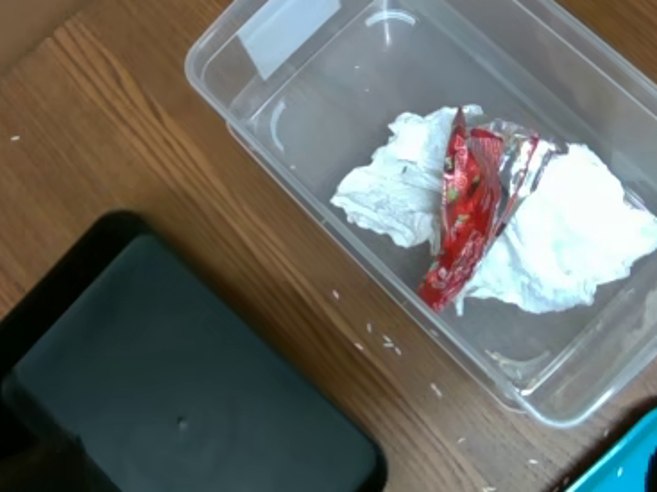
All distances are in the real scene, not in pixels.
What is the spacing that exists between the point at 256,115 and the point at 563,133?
0.234m

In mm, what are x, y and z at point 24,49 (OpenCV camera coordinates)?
(-250, -162, 500)

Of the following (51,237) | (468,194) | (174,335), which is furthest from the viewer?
(51,237)

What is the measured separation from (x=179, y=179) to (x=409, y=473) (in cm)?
28.0

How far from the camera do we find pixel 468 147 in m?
0.377

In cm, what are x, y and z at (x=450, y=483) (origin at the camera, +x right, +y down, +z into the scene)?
(8.5, 16.6, 39.5)

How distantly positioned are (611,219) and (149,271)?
0.340 meters

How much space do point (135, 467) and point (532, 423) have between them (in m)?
0.286

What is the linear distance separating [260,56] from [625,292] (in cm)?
30.8

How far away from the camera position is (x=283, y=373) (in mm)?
422

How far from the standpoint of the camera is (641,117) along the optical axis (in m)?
0.347

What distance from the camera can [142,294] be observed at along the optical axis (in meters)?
0.448

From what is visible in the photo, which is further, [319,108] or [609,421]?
[319,108]

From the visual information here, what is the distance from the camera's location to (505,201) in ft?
1.177

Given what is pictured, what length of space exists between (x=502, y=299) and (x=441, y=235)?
66 mm

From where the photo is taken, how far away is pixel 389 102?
1.481 ft

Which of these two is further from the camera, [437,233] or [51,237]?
[51,237]

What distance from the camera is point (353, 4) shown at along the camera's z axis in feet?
1.484

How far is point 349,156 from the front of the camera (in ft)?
1.468

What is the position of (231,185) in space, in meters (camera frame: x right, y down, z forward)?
(-0.074, -0.047, 0.459)

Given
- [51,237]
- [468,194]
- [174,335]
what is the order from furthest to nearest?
1. [51,237]
2. [174,335]
3. [468,194]

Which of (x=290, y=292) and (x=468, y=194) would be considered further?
(x=290, y=292)

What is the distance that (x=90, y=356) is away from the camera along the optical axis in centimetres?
44.6
